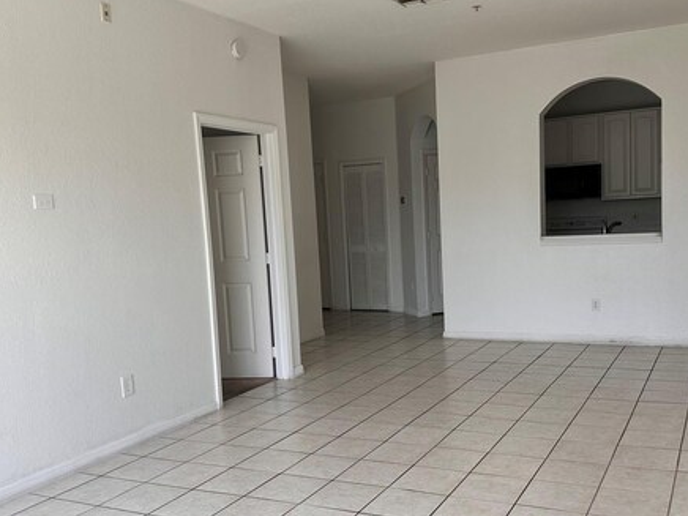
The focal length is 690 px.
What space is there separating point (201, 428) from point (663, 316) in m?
4.06

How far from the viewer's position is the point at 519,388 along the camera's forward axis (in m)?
4.83

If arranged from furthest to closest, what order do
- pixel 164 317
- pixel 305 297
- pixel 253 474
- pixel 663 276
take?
pixel 305 297, pixel 663 276, pixel 164 317, pixel 253 474

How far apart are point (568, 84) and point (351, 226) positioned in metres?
3.73

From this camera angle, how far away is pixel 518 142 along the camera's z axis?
252 inches

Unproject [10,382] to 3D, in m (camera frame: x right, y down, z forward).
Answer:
(-1.64, 0.62, 3.44)

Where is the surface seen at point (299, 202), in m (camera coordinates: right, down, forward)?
(-0.47, -0.58, 7.30)

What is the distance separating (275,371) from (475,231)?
2.43 meters

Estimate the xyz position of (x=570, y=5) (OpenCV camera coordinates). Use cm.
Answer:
(164, -182, 499)

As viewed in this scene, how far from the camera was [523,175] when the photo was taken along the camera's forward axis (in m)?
6.39

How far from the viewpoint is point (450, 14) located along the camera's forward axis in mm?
5112

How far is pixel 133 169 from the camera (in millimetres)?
4183

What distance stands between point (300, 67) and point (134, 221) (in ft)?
10.2

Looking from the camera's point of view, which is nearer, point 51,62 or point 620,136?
point 51,62

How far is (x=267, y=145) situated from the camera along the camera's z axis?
5.47 metres

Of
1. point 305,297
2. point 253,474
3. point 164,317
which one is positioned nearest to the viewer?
point 253,474

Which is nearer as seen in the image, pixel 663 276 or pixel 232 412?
pixel 232 412

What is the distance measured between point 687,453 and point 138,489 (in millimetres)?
2772

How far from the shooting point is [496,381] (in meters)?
5.09

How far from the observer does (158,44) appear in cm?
439

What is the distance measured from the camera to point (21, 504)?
3334 mm

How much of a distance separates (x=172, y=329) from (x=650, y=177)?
607 centimetres

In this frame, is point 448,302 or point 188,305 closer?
point 188,305
